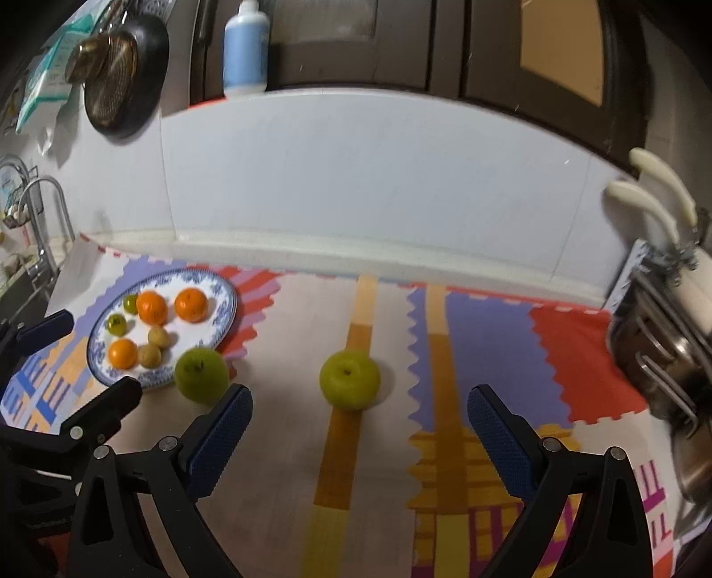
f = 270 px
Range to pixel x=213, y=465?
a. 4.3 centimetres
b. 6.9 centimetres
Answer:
b
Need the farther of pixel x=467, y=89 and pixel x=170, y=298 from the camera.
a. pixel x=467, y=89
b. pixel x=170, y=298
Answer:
b
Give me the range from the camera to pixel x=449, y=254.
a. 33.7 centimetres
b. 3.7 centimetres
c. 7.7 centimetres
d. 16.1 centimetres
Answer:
a
